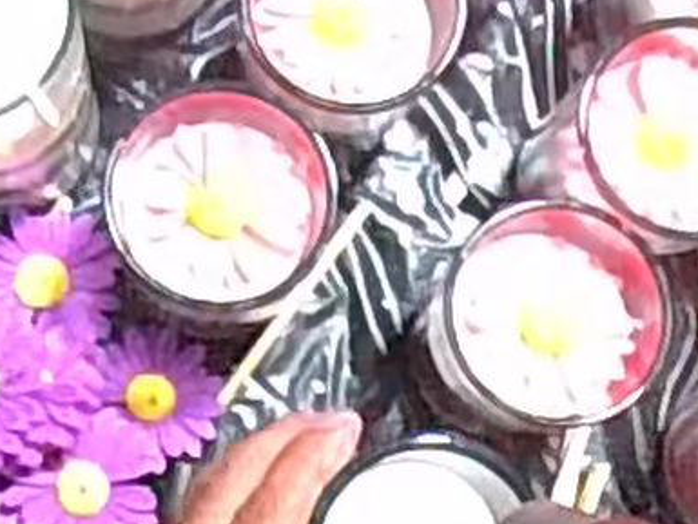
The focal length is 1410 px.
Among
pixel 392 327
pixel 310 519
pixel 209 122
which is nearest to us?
pixel 310 519

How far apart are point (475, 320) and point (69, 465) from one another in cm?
14.6

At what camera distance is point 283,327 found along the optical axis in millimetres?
518

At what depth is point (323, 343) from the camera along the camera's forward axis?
0.517 m

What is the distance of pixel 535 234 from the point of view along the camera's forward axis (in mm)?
464

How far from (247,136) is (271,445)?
99 mm

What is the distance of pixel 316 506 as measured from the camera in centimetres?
41.6

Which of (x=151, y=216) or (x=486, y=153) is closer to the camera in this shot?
(x=151, y=216)

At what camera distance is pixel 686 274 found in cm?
53.5

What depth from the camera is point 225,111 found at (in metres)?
0.457

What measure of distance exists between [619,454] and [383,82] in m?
0.166

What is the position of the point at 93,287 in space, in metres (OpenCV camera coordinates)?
(-0.091, 0.009, 0.500)

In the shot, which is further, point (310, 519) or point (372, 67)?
point (372, 67)

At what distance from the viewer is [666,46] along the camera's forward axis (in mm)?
474

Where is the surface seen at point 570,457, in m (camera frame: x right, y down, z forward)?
(0.080, 0.071, 0.513)

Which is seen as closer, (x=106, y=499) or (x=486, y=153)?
(x=106, y=499)

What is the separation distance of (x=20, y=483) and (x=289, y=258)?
0.399 ft

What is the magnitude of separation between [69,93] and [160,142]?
0.033m

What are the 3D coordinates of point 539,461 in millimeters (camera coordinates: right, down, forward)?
(70, 73, 516)

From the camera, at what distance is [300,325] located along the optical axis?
51.9cm

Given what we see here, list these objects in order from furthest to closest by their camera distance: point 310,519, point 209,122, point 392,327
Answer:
1. point 392,327
2. point 209,122
3. point 310,519

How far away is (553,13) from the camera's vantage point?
544 millimetres
